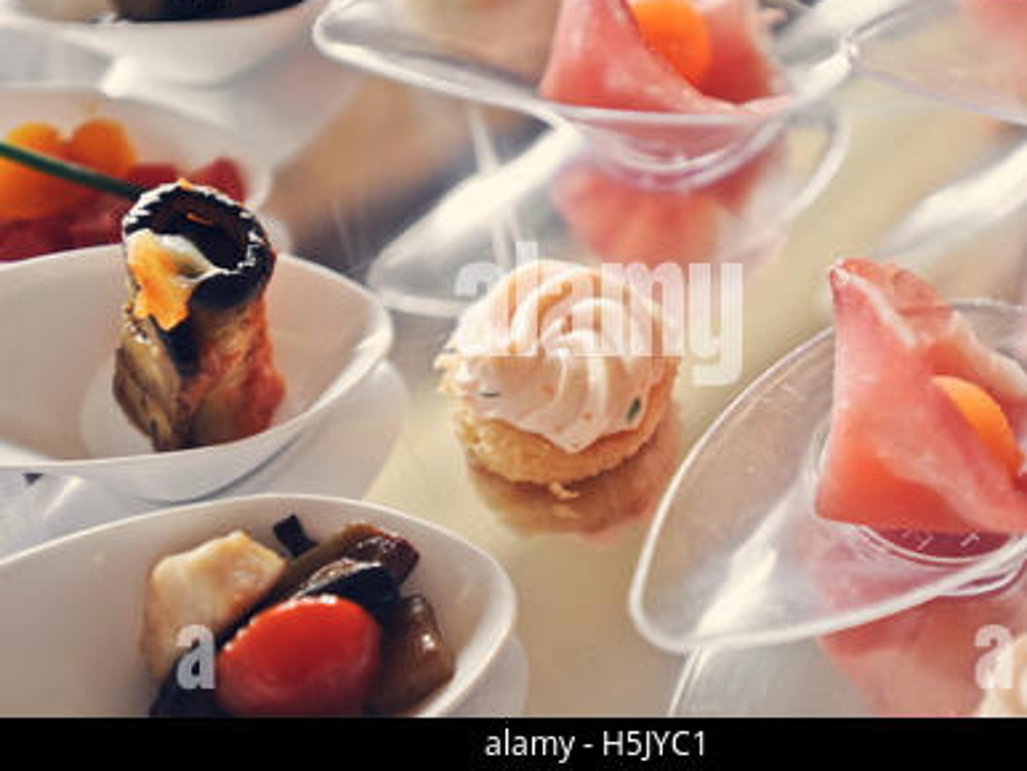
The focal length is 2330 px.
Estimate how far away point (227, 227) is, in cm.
39.3
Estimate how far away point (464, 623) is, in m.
0.359
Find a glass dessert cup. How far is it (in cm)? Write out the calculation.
Pixel: (584, 144)
Opposite edges: (317, 43), (834, 171)
Size in pixels = √((834 − 317)² + (171 − 43)²) = 533 px
Actual size ≈ 11.0 cm
Distance = focal length × actual size / size in pixels = 2330 × 11.0 / 533 = 48.1 cm
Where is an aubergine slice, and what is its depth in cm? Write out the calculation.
Pixel: (195, 320)
Opposite edges: (190, 184), (200, 445)
Size in pixels = √((200 − 190)² + (445 − 184)²) = 261 px
Actual size ≈ 4.4 cm
Distance = focal length × actual size / size in pixels = 2330 × 4.4 / 261 = 39.3 cm
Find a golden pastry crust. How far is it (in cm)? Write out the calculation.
Pixel: (546, 453)
Opposite edges: (466, 450), (655, 429)
Size in pixels = √((655 − 466)² + (450 − 429)²) = 190 px
Actual size ≈ 3.3 cm
Distance = focal length × actual size / size in pixels = 2330 × 3.3 / 190 = 40.5 cm
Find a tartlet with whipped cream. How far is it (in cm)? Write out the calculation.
Pixel: (560, 373)
Opposite edges: (453, 426), (666, 323)
Size in pixels = √((666 − 453)² + (426 − 323)²) = 237 px
Actual size ≈ 4.0 cm
Distance = focal length × actual size / size in pixels = 2330 × 4.0 / 237 = 39.3 cm
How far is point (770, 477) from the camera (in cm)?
39.0
